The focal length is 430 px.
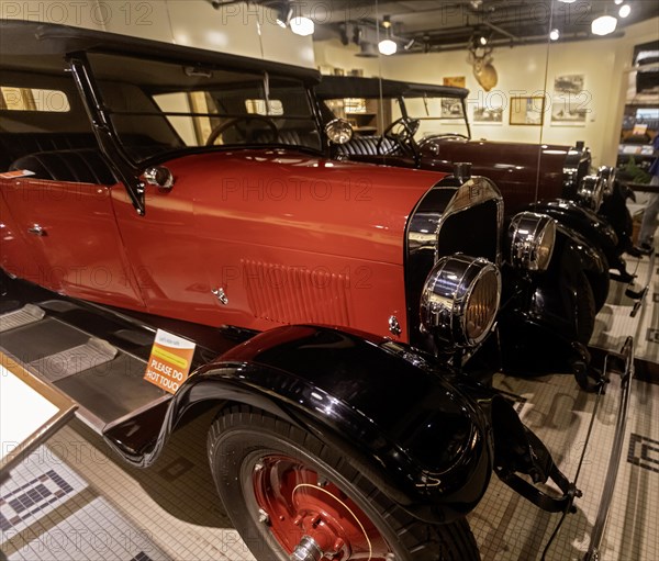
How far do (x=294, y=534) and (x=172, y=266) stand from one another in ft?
4.00

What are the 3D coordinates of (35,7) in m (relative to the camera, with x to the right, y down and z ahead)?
(-2.34, -2.18, 3.41)

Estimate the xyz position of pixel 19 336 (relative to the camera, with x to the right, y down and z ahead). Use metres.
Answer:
(-1.88, 0.34, 2.60)

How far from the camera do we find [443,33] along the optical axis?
3830 millimetres

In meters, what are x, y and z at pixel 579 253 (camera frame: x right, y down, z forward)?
(1.30, -0.14, 2.23)

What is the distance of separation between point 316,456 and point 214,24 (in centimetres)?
488

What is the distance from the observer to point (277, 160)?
2023 millimetres

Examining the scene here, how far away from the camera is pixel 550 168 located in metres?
3.47

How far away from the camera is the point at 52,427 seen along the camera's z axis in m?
1.47

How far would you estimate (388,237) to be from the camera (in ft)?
4.58

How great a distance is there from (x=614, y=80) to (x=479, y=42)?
41.4 inches

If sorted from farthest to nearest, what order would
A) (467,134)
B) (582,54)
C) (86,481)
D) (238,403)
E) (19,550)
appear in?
(467,134)
(582,54)
(86,481)
(19,550)
(238,403)

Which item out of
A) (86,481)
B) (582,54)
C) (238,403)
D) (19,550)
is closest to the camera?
(238,403)

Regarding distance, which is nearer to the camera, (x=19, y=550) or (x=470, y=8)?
(x=19, y=550)

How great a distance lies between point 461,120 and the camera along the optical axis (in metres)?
4.49

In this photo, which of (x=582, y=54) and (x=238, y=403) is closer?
(x=238, y=403)

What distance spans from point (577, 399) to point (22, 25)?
313 cm

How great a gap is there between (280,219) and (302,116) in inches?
58.1

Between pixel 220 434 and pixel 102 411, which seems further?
pixel 102 411

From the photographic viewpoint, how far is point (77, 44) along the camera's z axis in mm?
1672

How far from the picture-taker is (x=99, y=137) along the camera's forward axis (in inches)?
73.0

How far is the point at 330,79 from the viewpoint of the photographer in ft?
12.8

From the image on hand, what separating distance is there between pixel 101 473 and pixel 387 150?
3.83 meters
